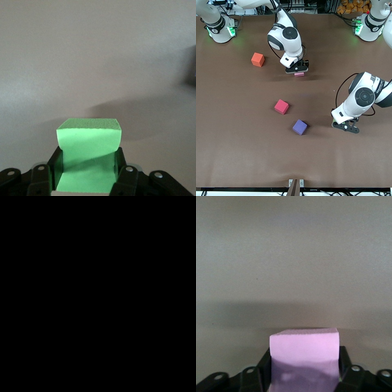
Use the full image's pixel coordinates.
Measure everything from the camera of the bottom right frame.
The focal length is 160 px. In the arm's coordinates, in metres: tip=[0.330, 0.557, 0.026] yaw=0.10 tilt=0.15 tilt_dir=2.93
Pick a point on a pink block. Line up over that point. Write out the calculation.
Pink block: pixel (304, 359)
Where the gripper would land: (307, 352)
Offset right in the picture ≈ 0.005 m
Offset up in the picture ≈ 0.013 m (as if seen from straight overhead; perspective puts the point's pixel below the landing spot)
Picture right, in the arm's axes = (cos(yaw), sin(yaw)) = (cos(0.10), sin(0.10)) = (0.995, 0.100)
Picture up, in the arm's axes = (-sin(yaw), cos(yaw)) = (-0.100, 0.995)
Move = offset right × picture right + offset up × picture up = 0.005 × (0.995, 0.100) + 0.013 × (-0.100, 0.995) = (0.004, 0.013) m
Goal = tip + move = (0.330, 0.557) + (0.004, 0.013) = (0.334, 0.570) m
Distance to move = √(0.004² + 0.013²) = 0.014 m
Lined up before the move (within 0.02 m)? 0.014 < 0.02, so yes
